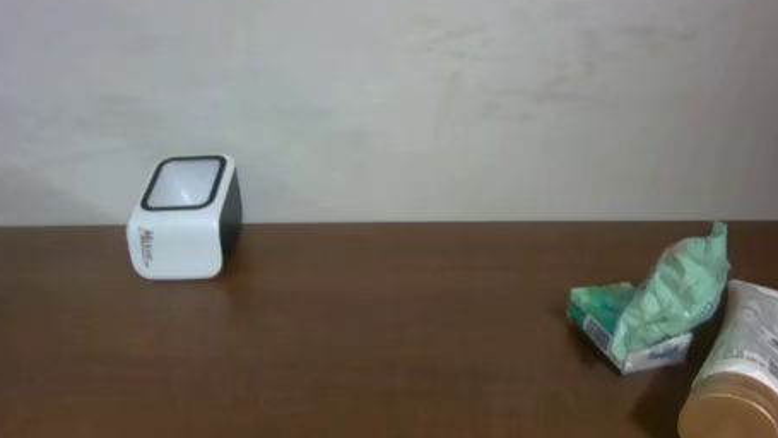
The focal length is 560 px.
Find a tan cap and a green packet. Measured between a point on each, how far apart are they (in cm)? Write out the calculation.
Tan cap: pixel (732, 423), depth ~ 28.9 cm
Green packet: pixel (640, 319), depth ~ 35.5 cm
Offset in the image plane ~ 5.3 cm
Depth offset = 35.5 - 28.9 = 6.6 cm
Distance = sqrt(offset in the image plane**2 + depth offset**2) = sqrt(5.3**2 + 6.6**2) = 8.5 cm
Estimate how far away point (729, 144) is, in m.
0.557
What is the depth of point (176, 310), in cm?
49.1
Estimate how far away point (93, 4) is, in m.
0.560
